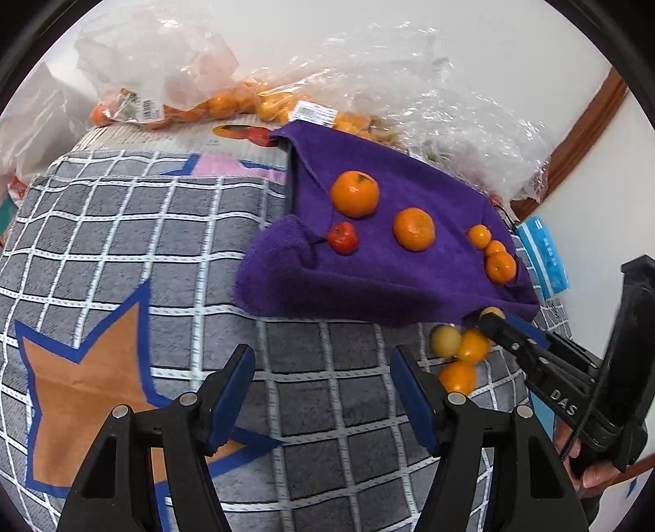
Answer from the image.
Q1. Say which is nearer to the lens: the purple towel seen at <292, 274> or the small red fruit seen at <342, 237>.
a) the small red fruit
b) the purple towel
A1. b)

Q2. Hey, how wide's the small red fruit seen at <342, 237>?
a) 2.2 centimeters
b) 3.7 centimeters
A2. a)

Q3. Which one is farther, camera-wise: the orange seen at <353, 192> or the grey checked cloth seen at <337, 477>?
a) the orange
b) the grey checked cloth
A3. a)

